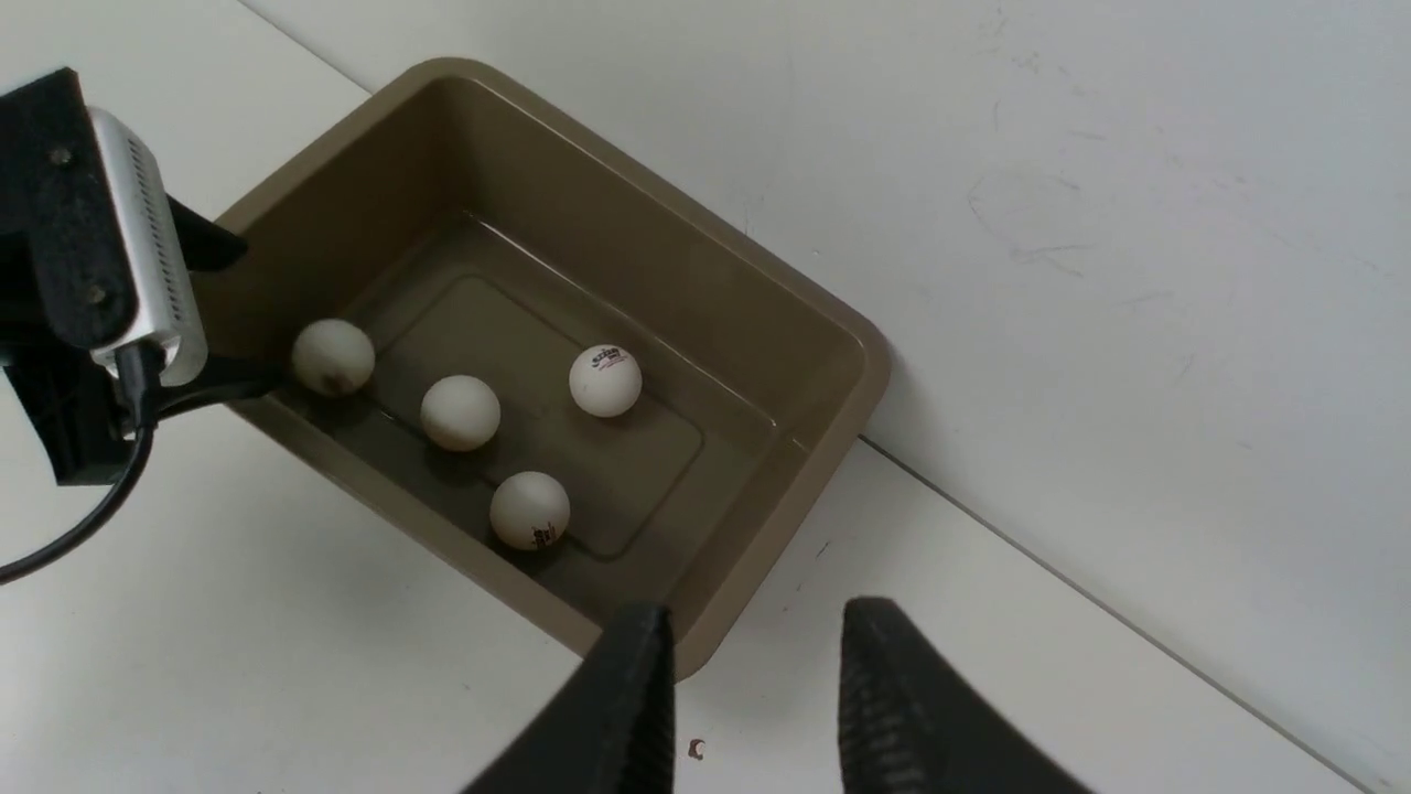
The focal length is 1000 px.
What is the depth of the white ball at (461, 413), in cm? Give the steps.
Physical span: about 3.9 cm
Endpoints: (420, 413), (499, 413)
Span in the image = 499 - 420 = 79 px
Distance from the camera = focal length * physical span / span in the image = 1000 * 3.9 / 79 = 49.4 cm
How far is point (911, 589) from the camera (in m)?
0.561
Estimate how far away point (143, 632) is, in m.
0.468
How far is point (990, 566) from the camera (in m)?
0.578
